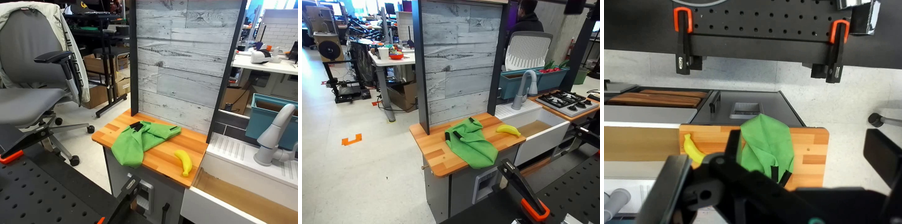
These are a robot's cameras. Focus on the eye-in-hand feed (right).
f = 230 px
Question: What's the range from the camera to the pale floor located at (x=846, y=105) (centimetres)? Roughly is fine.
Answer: 117 cm

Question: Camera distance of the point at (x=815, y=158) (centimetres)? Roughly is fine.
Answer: 62 cm

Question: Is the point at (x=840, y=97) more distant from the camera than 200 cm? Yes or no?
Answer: No

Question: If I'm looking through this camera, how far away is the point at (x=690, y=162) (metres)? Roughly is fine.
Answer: 0.12 m

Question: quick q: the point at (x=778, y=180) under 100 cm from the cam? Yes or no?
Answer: Yes

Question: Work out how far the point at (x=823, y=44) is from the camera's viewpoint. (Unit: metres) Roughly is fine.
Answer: 0.40 m

